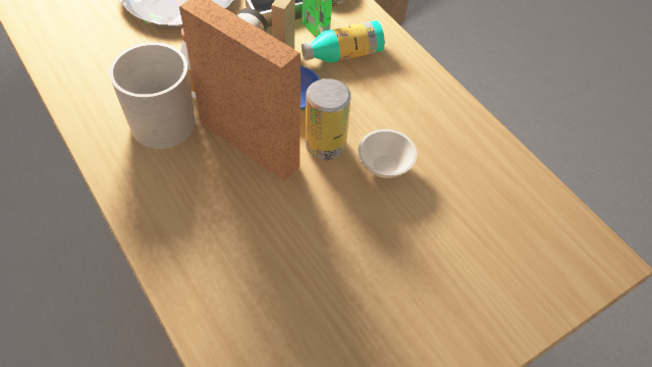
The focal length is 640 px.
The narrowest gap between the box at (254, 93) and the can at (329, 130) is 2.6cm.
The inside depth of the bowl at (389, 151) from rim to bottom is 3.5cm.
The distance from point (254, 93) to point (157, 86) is 24.6cm.
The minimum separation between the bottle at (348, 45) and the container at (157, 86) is 21.4cm.
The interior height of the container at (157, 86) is 11.7cm.
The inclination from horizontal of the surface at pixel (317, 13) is 90°.
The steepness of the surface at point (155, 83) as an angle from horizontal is 87°.
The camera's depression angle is 55°.
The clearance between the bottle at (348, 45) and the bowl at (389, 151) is 18.6cm.
